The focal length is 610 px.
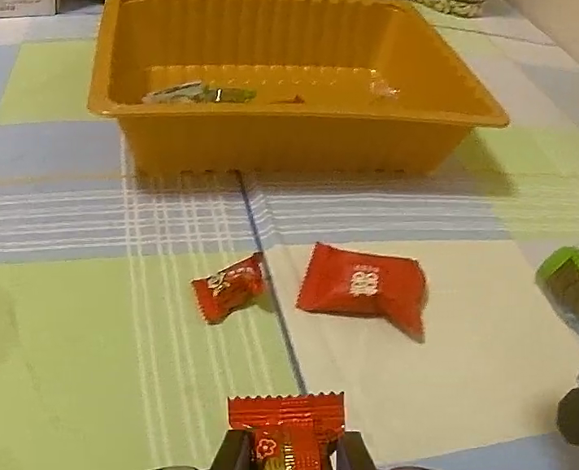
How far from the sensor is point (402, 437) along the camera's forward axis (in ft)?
0.90

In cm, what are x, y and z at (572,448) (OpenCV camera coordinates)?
(14.8, 10.8, 27.8)

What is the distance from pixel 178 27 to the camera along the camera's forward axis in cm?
49.6

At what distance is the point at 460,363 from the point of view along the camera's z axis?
31.1 cm

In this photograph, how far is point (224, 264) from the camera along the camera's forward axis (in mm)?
344

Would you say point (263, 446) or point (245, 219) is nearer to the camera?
point (263, 446)

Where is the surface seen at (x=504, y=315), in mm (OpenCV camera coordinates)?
(128, 46, 345)

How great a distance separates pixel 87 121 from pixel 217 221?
14.4 cm

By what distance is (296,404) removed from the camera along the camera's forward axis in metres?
0.16

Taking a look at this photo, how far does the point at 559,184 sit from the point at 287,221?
240 mm

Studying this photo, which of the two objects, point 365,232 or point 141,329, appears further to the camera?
point 365,232

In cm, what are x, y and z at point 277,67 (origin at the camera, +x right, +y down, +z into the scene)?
(-1.1, -15.0, 53.0)

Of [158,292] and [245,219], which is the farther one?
[245,219]

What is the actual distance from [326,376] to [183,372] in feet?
0.23

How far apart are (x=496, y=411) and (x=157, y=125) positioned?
250 millimetres

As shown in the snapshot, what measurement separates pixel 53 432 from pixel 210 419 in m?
0.07

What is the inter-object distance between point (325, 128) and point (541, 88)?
1.132 ft

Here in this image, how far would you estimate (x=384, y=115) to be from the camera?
14.49 inches

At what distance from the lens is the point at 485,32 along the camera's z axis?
0.69 meters

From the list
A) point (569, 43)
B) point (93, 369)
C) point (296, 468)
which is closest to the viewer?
point (296, 468)

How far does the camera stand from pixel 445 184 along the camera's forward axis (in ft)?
1.43

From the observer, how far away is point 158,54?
1.648ft

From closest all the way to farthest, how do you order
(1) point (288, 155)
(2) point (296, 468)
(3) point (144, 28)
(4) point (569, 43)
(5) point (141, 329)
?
(2) point (296, 468) < (5) point (141, 329) < (1) point (288, 155) < (3) point (144, 28) < (4) point (569, 43)
